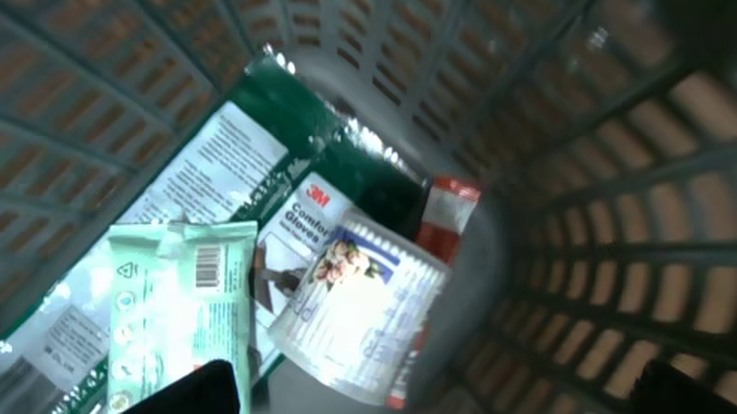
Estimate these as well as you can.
Would the fingertips overshoot the gray basket seen at column 661, row 96 if the gripper advanced 160 mm?
Answer: yes
Would you say the pale green packet sits to the left of the claw?
Answer: yes
Does the gray basket seen at column 661, row 96 need to be pushed right or left to be horizontally centred in the photo?
Answer: left
Keeping the gripper still, would the barcode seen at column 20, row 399 need to go left to be in line with it?
Answer: no
